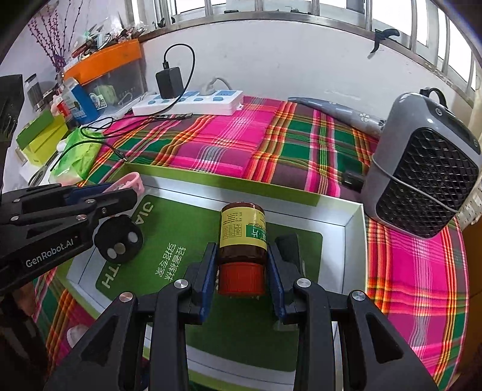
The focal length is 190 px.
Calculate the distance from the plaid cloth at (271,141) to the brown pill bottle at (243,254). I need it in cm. Approx. 19.0 cm.
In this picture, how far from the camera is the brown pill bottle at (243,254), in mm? Approx. 98 mm.
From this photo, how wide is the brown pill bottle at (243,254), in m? Approx. 0.027 m.
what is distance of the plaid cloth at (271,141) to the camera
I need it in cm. Approx. 24.5 cm.
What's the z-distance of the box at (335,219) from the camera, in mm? Approx. 147 mm.
